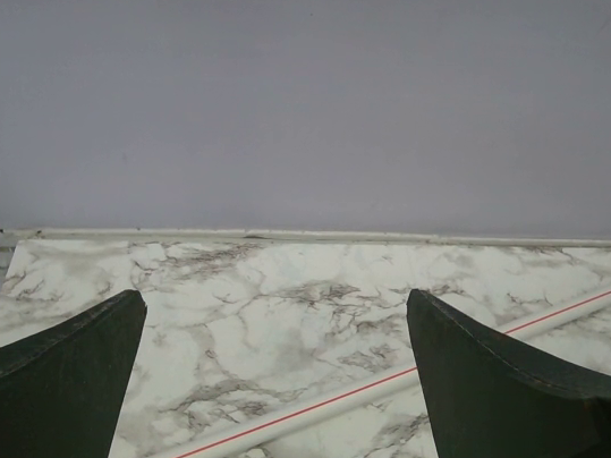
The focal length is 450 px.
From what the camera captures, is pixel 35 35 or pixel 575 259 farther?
pixel 575 259

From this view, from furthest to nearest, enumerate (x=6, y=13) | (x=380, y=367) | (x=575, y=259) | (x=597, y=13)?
(x=575, y=259), (x=380, y=367), (x=597, y=13), (x=6, y=13)

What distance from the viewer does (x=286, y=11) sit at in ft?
1.205

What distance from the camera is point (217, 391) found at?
0.473 meters

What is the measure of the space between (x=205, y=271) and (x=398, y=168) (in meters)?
0.269

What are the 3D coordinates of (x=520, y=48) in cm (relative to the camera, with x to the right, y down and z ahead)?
(19.4, -16.3, 40.7)

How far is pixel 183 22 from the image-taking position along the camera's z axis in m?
0.370

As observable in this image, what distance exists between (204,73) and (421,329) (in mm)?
351

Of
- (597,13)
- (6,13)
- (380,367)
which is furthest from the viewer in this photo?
(380,367)

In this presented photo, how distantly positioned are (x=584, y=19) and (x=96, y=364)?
1.501 ft

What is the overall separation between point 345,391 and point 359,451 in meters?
0.062

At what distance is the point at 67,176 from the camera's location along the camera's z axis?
0.507 meters

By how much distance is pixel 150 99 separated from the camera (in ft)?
1.412

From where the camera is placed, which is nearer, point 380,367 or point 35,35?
point 35,35

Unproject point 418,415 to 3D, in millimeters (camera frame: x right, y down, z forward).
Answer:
(126, 207, 486)

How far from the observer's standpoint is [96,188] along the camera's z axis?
20.76 inches

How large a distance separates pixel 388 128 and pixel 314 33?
0.138m

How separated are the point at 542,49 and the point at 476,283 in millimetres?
306

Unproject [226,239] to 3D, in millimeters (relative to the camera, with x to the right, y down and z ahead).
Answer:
(-106, 15, 593)

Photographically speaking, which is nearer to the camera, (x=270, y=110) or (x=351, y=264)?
(x=270, y=110)

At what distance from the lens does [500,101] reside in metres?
0.456

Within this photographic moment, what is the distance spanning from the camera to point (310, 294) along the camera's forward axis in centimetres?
56.0

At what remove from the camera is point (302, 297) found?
0.556 meters
